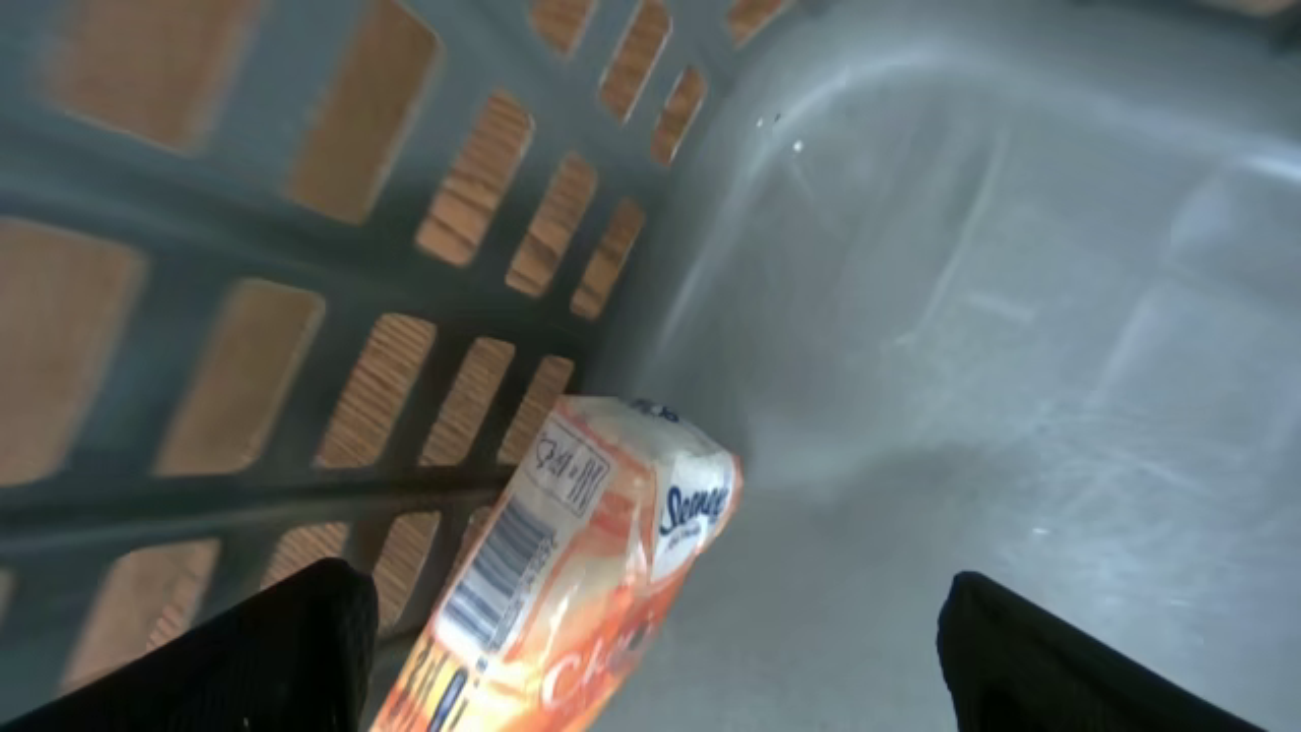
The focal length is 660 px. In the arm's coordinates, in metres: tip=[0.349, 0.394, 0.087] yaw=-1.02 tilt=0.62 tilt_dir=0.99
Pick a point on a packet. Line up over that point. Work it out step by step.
Packet: at (616, 507)
Where the gripper would land: (706, 554)
Offset right in the picture ≈ -0.009 m
Offset up in the picture ≈ 0.012 m
Picture right, in the arm's axes = (cos(yaw), sin(yaw)) = (cos(-1.02), sin(-1.02)) = (0.523, -0.852)
Picture up, in the arm's axes = (-sin(yaw), cos(yaw)) = (0.852, 0.523)
Move = offset right × picture right + offset up × picture up = -0.009 × (0.523, -0.852) + 0.012 × (0.852, 0.523) = (0.006, 0.014) m
New position = tip + move = (0.349, 0.394) + (0.006, 0.014) = (0.355, 0.408) m
Distance to move = √(0.006² + 0.014²) = 0.015 m
Already lined up (within 0.02 m)? 0.015 < 0.02, so yes
